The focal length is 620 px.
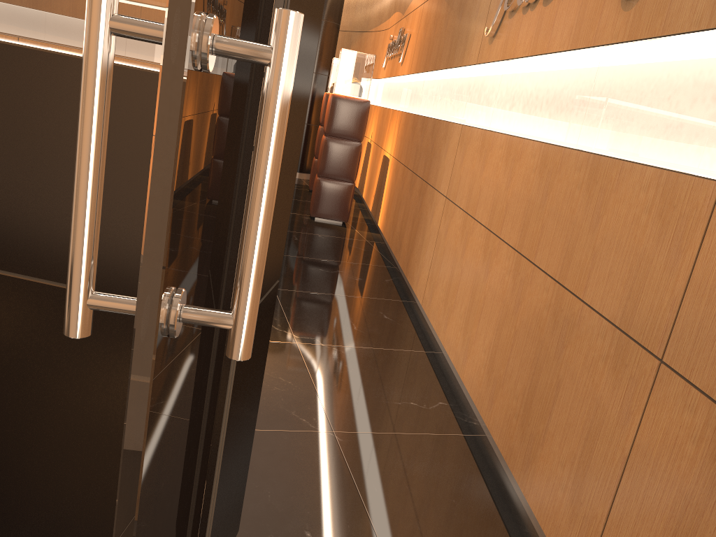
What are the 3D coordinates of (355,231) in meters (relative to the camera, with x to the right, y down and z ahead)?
(-0.03, -0.44, 7.34)

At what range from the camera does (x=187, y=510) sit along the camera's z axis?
3.61ft

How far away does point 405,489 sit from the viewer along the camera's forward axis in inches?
99.7

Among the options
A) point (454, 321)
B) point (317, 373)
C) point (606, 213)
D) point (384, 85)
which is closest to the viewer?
point (606, 213)

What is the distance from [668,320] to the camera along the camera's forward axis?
1.75 metres

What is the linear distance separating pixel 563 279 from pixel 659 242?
1.95 ft

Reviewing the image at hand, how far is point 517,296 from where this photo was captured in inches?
112

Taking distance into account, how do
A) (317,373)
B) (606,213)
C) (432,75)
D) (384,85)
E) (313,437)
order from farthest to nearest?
(384,85), (432,75), (317,373), (313,437), (606,213)

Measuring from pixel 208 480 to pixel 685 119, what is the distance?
1.67 m

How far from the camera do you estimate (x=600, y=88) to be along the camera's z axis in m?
2.38

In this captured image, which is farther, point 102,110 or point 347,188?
point 347,188

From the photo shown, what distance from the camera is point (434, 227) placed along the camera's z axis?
4619 millimetres

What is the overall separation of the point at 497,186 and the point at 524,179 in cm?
37

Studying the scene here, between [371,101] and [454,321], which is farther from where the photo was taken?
[371,101]

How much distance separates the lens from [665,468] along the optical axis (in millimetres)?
1663

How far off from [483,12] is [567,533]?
3.39 metres

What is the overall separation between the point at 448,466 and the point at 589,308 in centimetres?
103

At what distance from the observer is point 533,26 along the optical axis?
3212mm

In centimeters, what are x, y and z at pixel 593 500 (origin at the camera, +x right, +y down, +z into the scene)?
(75, 74, 197)

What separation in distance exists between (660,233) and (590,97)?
83 cm

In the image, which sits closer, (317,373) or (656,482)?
(656,482)

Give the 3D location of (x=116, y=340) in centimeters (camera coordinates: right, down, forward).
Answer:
(-57, 17, 147)

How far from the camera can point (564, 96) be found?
8.85ft
